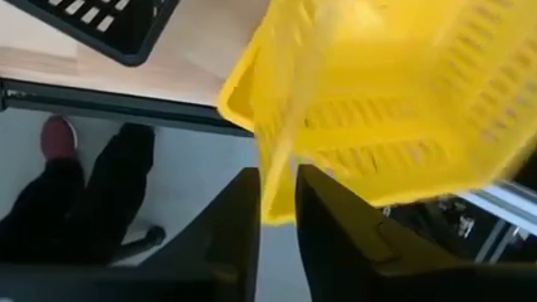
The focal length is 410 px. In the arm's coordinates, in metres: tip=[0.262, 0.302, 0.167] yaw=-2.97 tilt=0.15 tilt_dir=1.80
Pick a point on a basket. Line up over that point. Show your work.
Basket: pixel (435, 37)
Spot straight below the gripper: (250, 14)
Offset right in the picture: about 0.097 m
Offset up in the picture: about 0.001 m
Picture right, in the arm's axes = (cos(yaw), sin(yaw)) = (cos(-2.97), sin(-2.97)) = (-0.985, -0.171)
Picture up, in the arm's axes = (-sin(yaw), cos(yaw)) = (0.171, -0.985)
Move = offset right * picture right + offset up * picture up = 0.097 * (-0.985, -0.171) + 0.001 * (0.171, -0.985) = (-0.095, -0.018) m
Goal = tip + move = (0.262, 0.302) + (-0.095, -0.018) = (0.167, 0.284) m
Length of the move = sqrt((-0.095)^2 + (-0.018)^2) = 0.097 m
Lined up to begin with (within 0.02 m)? 0.097 >= 0.02, so no
